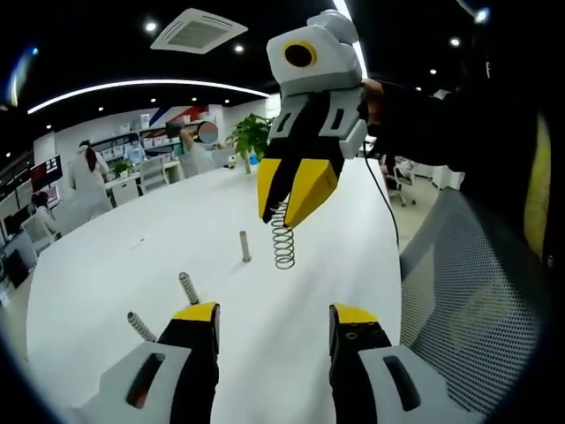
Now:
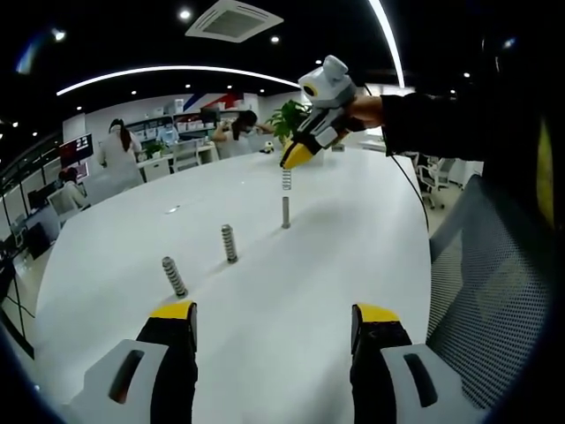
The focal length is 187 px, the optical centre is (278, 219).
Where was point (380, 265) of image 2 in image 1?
[345, 296]
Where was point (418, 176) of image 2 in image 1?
[389, 176]
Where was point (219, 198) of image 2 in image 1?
[181, 227]
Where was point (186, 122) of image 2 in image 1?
[152, 137]
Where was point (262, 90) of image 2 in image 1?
[227, 101]
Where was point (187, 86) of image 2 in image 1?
[153, 100]
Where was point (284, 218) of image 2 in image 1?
[244, 252]
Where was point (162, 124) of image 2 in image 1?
[129, 141]
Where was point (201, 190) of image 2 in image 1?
[164, 218]
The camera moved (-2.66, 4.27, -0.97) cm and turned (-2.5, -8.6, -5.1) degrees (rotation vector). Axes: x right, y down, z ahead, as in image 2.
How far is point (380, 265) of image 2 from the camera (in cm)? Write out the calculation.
Match in image 1: (345, 296)
Lens distortion: too large to triangulate
Depth ≈ 23.9 cm
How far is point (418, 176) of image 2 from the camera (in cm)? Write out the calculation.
Match in image 1: (389, 176)
Lens distortion: too large to triangulate
Depth ≈ 244.2 cm
